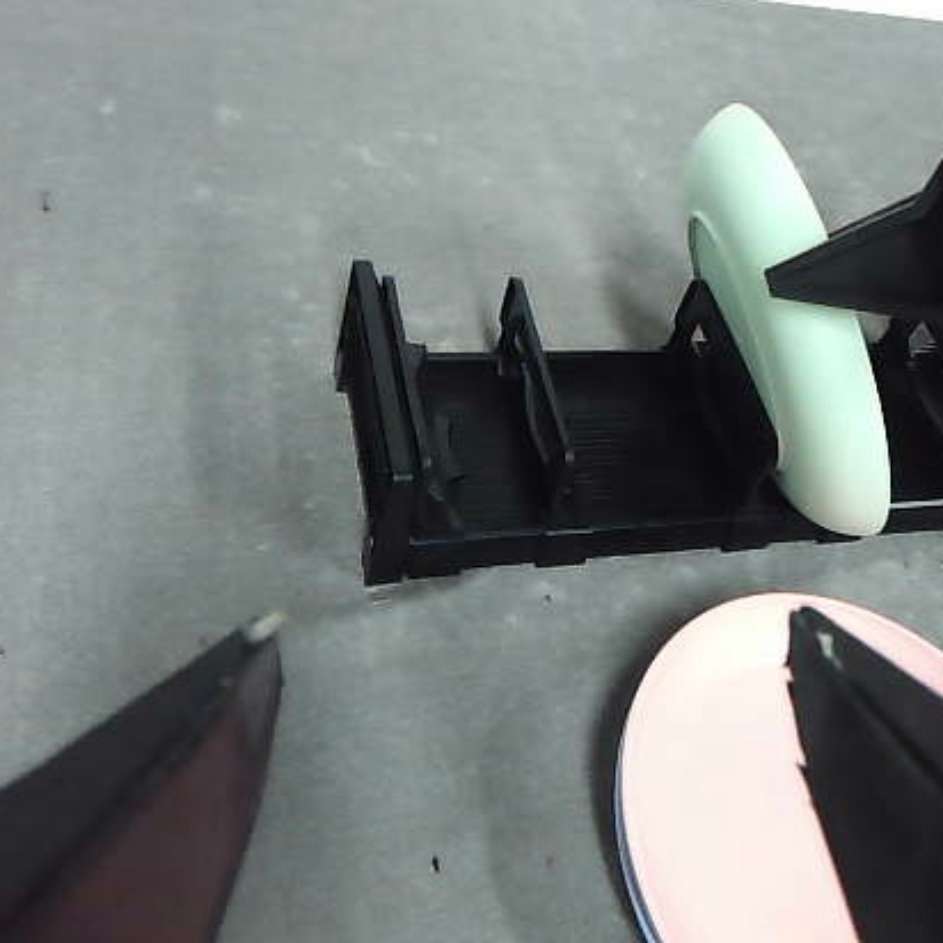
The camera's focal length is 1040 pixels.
Horizontal move in the image needed to bring the pink plate near (726, 857) to the black rack near (516, 452): left.
Considering only the image's vertical axis, the way the pink plate near (726, 857) lies from the black rack near (516, 452) is down.
